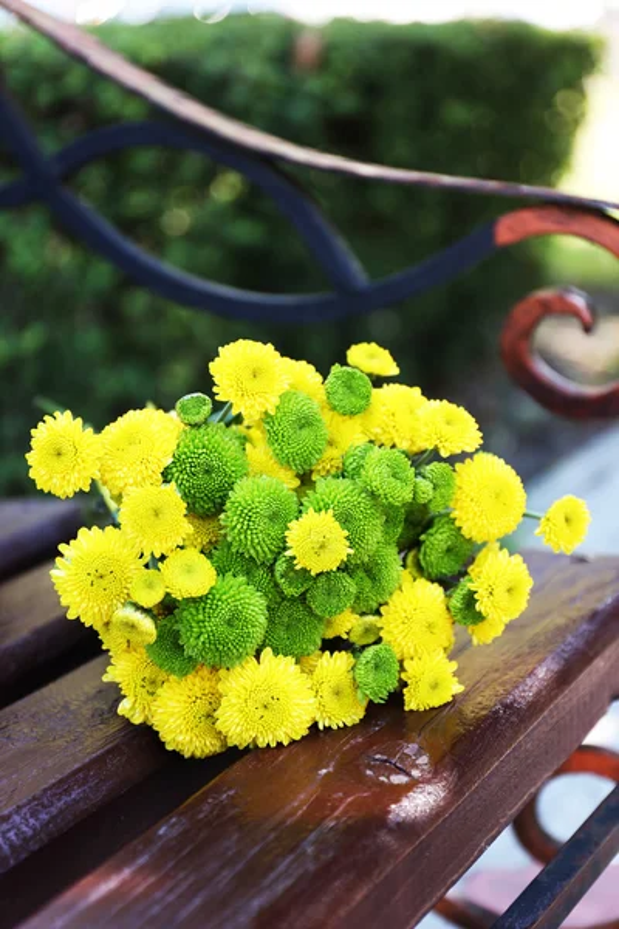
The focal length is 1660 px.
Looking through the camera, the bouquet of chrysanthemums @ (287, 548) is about 80 cm away.
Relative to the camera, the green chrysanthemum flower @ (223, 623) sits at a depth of 78 cm.
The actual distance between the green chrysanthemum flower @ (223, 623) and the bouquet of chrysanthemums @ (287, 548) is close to 5 cm.
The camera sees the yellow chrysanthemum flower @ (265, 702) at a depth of 79 cm.
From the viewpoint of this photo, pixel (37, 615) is 100 cm away.
